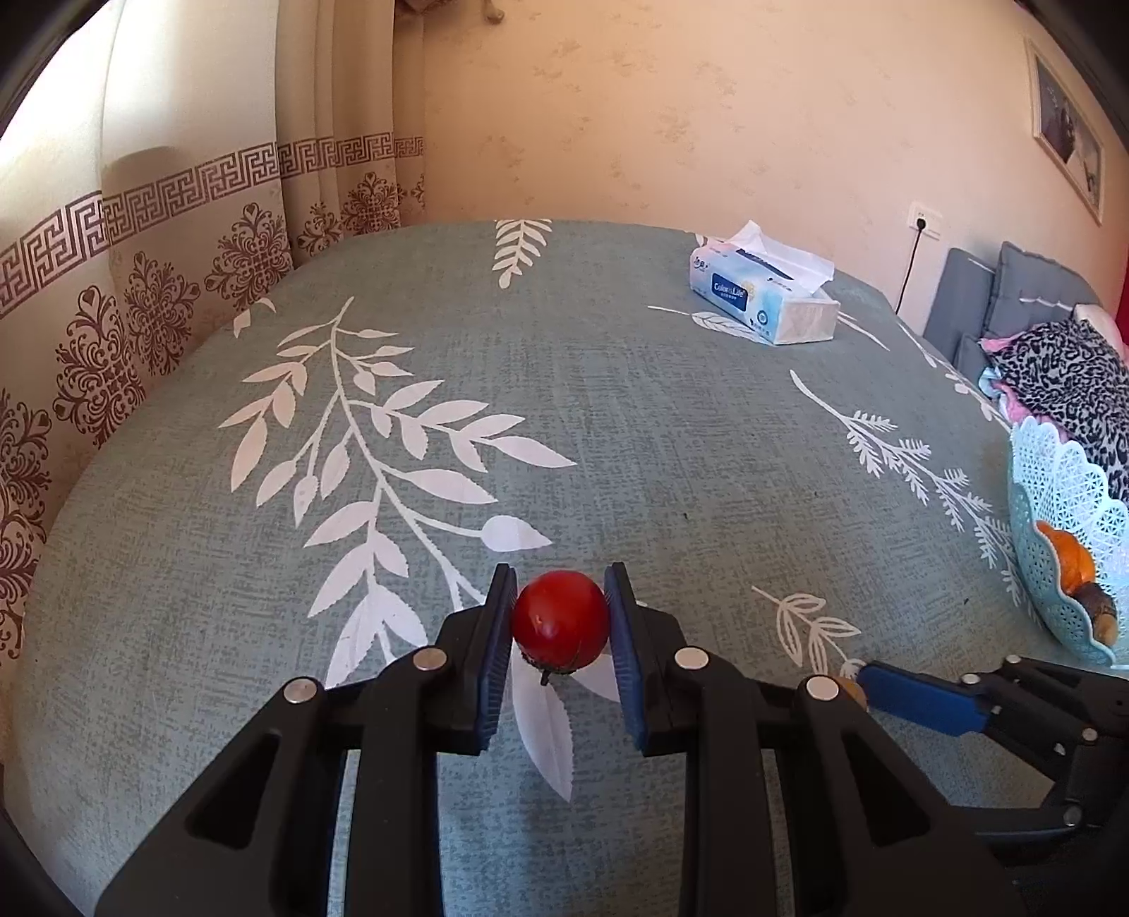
- Which is nearest the camera out of the tissue box and the small red fruit?
- the small red fruit
- How wide does the small red fruit measure?
- 25 millimeters
